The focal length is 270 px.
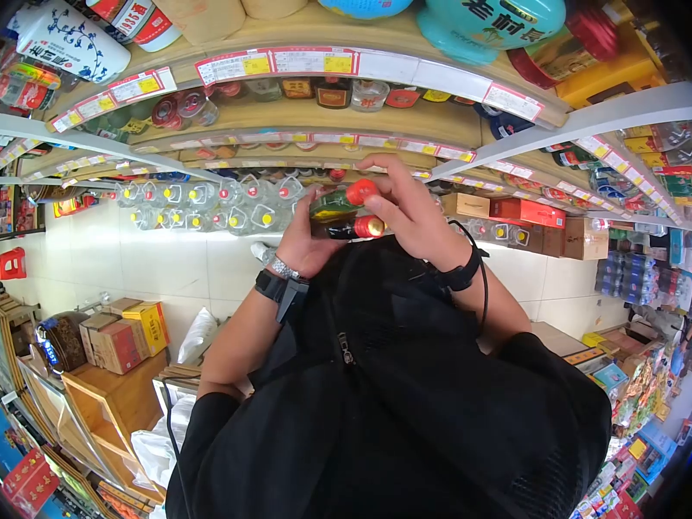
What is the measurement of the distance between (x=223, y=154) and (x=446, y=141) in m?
0.640

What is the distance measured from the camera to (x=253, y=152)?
0.763 meters

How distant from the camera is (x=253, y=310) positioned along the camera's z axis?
0.392 meters

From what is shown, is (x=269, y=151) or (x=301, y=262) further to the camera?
(x=269, y=151)

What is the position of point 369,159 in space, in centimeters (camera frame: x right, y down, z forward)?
(2.8, -11.6, 29.3)

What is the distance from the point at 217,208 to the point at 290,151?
0.680 metres

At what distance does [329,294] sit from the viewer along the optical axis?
0.363m

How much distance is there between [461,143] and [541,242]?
1053 millimetres

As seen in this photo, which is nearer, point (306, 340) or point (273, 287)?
point (306, 340)

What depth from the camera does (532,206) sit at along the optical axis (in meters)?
0.947

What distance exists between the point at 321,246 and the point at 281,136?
0.272 m

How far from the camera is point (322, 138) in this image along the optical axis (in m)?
0.520

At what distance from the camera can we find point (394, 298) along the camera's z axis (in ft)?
1.091

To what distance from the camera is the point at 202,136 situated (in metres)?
0.487

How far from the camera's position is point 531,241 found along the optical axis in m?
1.250

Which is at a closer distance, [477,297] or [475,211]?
[477,297]

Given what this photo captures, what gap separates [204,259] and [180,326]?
507 mm

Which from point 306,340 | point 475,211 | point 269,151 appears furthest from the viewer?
point 475,211

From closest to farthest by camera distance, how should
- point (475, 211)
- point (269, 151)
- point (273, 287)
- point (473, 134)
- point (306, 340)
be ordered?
point (306, 340) → point (273, 287) → point (473, 134) → point (269, 151) → point (475, 211)

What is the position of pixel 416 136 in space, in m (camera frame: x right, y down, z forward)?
(0.153, -0.262, 0.510)

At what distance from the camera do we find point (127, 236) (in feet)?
4.520

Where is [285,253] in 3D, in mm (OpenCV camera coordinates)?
(-90, -10, 388)

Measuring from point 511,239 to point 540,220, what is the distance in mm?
428
